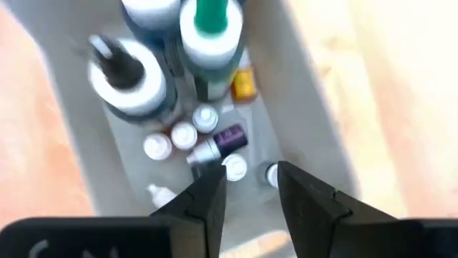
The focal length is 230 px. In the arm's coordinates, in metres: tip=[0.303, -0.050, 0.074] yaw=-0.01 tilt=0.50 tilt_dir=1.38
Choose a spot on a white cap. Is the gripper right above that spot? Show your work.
White cap: pixel (234, 162)
Where the gripper would land: (236, 166)
Gap right in the picture ≈ -0.002 m
Gap up in the picture ≈ 0.003 m
Picture right, in the arm's axes = (cos(yaw), sin(yaw)) = (cos(-0.01), sin(-0.01)) = (1.000, -0.010)
Picture up, in the arm's axes = (-sin(yaw), cos(yaw)) = (0.010, 1.000)
Move = gap right × picture right + gap up × picture up = -0.002 × (1.000, -0.010) + 0.003 × (0.010, 1.000) = (-0.002, 0.003) m
Goal = tip + move = (0.303, -0.050) + (-0.002, 0.003) = (0.301, -0.047) m
Length of the move = √((-0.002)² + 0.003²) = 0.004 m
Lined up (within 0.02 m)? 0.004 < 0.02, so yes
